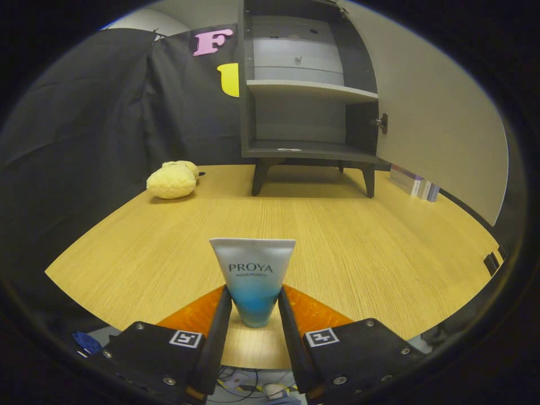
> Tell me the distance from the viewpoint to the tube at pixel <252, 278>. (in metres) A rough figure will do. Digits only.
0.11
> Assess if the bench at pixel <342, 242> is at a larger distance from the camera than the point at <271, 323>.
yes
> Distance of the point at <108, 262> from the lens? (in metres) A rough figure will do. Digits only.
0.21
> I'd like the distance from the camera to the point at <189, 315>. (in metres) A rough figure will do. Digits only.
0.09
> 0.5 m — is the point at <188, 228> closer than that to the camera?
yes
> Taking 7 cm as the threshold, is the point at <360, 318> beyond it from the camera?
yes
